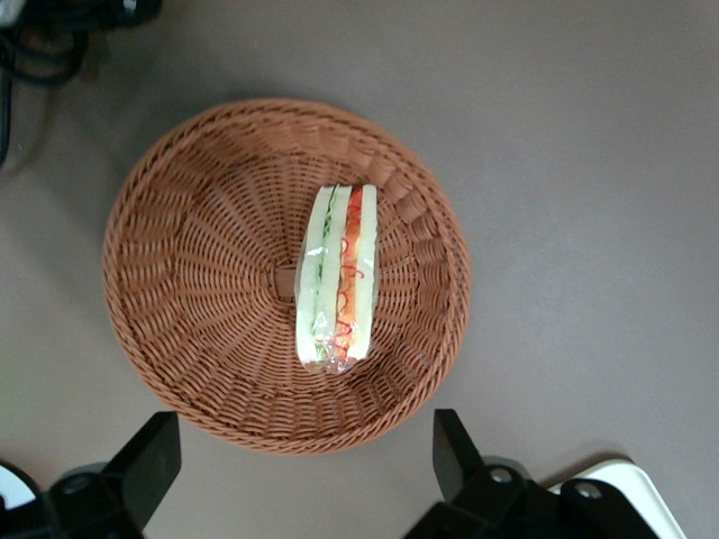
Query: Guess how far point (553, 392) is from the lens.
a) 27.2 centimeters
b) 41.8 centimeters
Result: b
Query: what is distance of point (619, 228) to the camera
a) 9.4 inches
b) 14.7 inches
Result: b
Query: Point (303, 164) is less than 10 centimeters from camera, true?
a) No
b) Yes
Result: a
